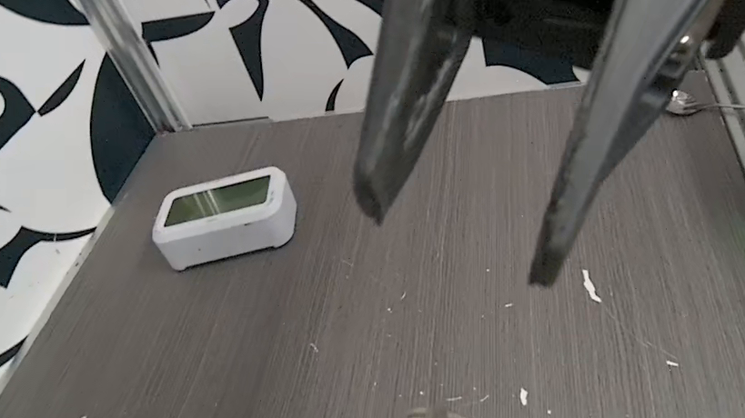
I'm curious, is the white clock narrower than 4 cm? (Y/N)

N.

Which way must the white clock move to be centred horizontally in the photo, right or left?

Right.

